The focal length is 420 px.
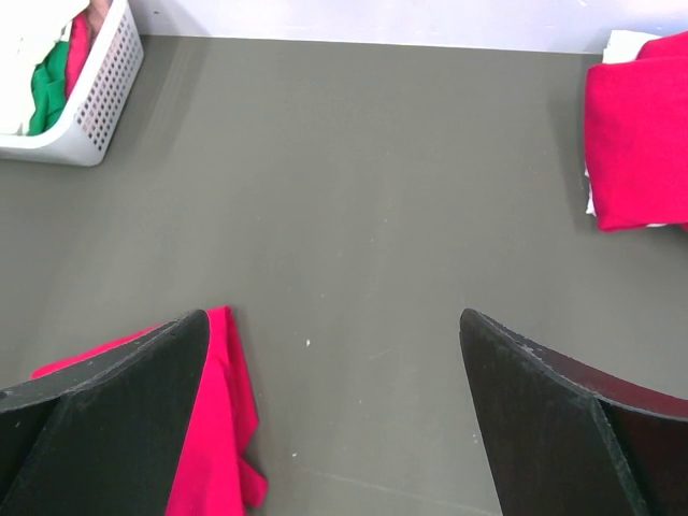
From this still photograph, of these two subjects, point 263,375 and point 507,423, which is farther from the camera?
point 263,375

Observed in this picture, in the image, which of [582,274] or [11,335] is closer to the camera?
[582,274]

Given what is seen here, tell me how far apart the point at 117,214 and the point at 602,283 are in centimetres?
55.1

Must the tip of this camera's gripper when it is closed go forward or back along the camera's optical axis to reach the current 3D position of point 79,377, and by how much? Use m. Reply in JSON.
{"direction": "back", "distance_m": 0.064}

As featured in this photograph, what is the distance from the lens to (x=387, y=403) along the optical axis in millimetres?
405

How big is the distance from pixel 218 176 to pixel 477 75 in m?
0.344

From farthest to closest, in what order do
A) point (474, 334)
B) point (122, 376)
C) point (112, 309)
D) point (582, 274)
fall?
point (112, 309) → point (582, 274) → point (474, 334) → point (122, 376)

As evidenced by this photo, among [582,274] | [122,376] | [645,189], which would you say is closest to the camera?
[122,376]

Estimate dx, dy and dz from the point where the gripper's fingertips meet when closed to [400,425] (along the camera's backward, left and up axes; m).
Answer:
(-0.248, -0.057, -0.134)

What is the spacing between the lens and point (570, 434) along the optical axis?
7.9 centimetres

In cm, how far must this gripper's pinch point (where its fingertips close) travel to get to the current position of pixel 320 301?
29.9

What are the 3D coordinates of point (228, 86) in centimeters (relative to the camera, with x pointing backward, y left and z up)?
(-56.0, 15.4, 23.4)

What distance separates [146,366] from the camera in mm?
100

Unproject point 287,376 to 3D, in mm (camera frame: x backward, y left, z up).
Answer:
(-424, 57, -116)

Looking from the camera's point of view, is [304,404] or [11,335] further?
[11,335]

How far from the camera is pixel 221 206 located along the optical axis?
0.500m

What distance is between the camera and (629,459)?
2.50 inches

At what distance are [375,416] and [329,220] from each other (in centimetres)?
21.3

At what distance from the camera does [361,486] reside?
1.257ft

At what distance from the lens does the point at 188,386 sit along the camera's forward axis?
0.128 m

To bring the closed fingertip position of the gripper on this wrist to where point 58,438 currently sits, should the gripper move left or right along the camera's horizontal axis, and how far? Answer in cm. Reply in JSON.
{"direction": "left", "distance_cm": 4.4}

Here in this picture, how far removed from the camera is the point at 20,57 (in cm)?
49.9

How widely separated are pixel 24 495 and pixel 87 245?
1.685ft

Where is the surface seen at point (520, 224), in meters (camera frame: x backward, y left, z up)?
(-0.449, -0.189, 0.040)

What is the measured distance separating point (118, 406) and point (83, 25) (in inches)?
23.81

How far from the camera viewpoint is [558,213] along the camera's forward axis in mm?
449

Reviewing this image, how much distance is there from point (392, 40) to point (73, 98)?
1.265ft
